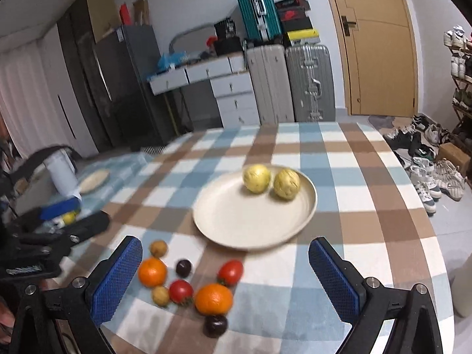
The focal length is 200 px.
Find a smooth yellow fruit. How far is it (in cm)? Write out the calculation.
Position in the image: (257, 176)
Opposite edges: (256, 164), (256, 193)
Size in the image = 193 - 164 = 29 px
Physical size ≈ 5.1 cm
Depth = focal length · physical size / size in the image = 200 · 5.1 / 29 = 35.2 cm
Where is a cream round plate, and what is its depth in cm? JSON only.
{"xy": [96, 179], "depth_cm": 84.7}
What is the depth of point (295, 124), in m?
0.608
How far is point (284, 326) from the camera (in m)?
0.168
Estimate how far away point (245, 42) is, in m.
1.367
